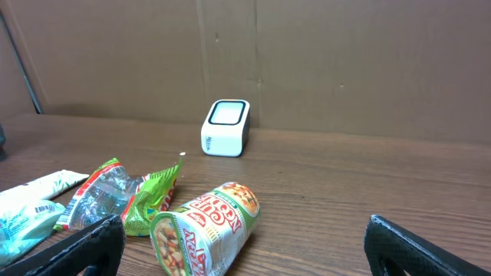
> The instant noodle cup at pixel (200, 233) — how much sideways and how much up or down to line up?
Left 40 millimeters / down 106 millimeters
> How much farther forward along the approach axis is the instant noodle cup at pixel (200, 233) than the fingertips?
100 millimeters
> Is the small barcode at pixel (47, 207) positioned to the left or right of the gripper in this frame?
Left
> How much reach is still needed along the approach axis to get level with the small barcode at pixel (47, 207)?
202 millimeters
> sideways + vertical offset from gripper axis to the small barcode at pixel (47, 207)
Left 279 millimeters / down 165 millimeters
